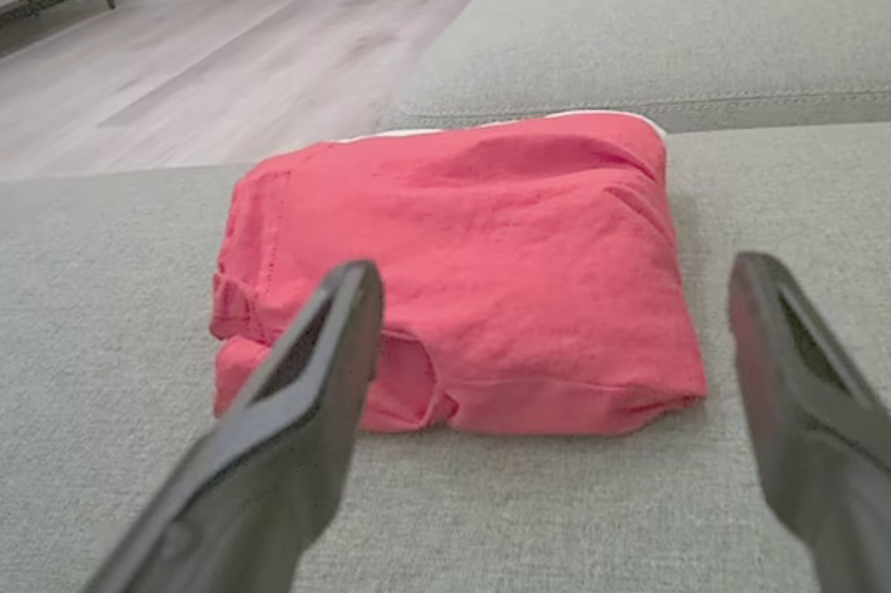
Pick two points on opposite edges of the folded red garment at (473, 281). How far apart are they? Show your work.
Actual span ≈ 15.1 cm
Edges: (213, 298), (679, 268)
Span in the image = sqrt((679 - 213)^2 + (298 - 268)^2) = 467 px
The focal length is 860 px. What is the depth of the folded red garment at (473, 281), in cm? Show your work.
Distance from the camera = focal length * actual span / span in the image = 860 * 15.1 / 467 = 27.8 cm
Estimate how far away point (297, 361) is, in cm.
9.2
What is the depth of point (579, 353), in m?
0.241
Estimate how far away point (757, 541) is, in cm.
21.6
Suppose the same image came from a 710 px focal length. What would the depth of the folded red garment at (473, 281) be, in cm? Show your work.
Distance from the camera = focal length * actual span / span in the image = 710 * 15.1 / 467 = 23.0 cm
